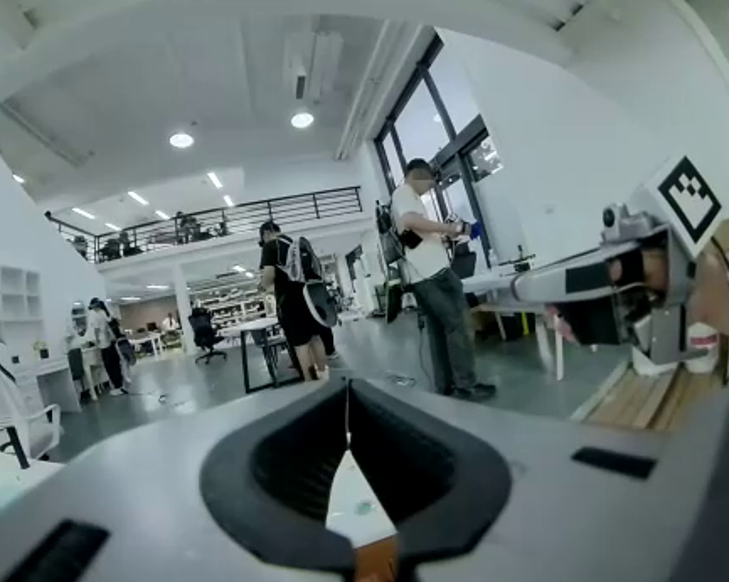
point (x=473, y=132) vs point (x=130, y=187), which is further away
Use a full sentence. Measured from the camera, the farther of point (x=473, y=132) and point (x=130, y=187) is point (x=130, y=187).
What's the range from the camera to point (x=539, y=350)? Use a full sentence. In this image, the depth of point (x=539, y=350) is roughly 7.3 feet.
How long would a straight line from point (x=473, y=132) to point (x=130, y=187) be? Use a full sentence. Measured in 3D, the distance from point (x=473, y=132) to point (x=130, y=187) is 31.1 feet.
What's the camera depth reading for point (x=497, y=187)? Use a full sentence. The depth of point (x=497, y=187) is 11.2 feet.
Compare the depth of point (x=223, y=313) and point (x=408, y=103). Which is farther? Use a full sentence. Given point (x=223, y=313) and point (x=408, y=103), the farther one from the lens is point (x=223, y=313).
